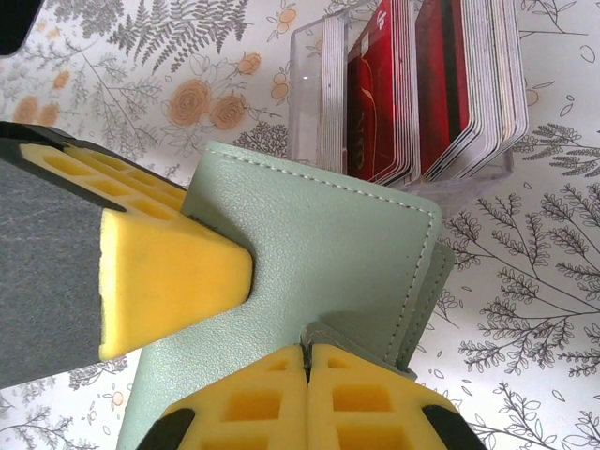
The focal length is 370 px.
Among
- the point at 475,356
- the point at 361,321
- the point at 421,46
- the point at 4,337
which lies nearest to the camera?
the point at 4,337

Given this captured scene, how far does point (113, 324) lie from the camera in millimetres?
79

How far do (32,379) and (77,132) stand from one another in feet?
1.04

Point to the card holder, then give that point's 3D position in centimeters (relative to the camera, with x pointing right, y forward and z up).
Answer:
[328, 253], at (0.7, 9.9, -0.8)

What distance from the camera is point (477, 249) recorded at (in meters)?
0.19

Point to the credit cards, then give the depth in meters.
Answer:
(422, 94), 0.153 meters

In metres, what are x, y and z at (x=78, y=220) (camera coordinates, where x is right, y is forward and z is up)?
(-0.046, 0.074, 0.001)

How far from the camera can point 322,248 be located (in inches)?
3.90

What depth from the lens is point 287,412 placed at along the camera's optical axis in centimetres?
6.1

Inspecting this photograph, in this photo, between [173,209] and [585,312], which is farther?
[585,312]

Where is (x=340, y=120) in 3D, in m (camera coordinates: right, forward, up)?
(0.018, 0.169, 0.048)

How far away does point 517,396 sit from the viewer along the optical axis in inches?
6.59

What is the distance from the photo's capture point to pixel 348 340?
99mm

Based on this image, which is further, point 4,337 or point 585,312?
point 585,312

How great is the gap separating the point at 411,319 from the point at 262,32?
0.25 meters

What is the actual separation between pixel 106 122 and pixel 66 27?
149 millimetres

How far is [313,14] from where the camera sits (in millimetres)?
258

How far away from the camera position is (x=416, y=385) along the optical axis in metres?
0.07
